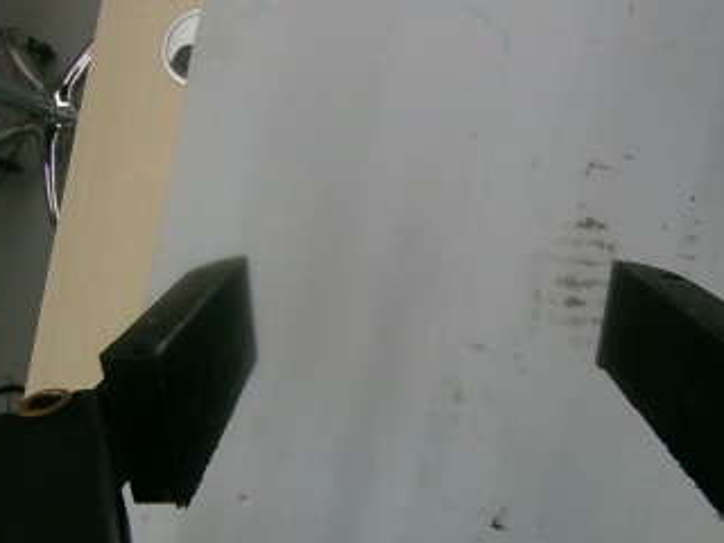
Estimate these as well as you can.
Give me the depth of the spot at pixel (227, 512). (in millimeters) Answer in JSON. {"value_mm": 309}
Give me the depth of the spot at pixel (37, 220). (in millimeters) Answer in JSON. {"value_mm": 1120}
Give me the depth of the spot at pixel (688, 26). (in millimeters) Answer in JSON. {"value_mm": 269}
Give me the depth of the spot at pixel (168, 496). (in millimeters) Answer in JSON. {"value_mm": 72}
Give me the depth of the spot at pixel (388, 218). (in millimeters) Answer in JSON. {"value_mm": 297}
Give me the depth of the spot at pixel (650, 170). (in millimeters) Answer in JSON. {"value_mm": 270}
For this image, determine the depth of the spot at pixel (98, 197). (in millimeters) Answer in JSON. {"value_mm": 360}
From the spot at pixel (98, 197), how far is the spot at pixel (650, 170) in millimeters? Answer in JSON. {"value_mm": 364}
